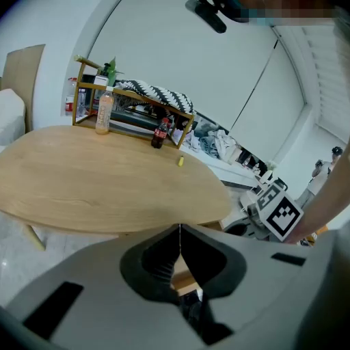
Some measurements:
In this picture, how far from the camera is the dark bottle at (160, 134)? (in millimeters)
499
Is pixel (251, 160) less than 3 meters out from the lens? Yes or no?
yes
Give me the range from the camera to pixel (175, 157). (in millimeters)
556
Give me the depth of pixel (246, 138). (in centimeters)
135.6
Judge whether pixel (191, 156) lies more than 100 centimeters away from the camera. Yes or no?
no
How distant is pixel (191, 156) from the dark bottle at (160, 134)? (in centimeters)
27.2
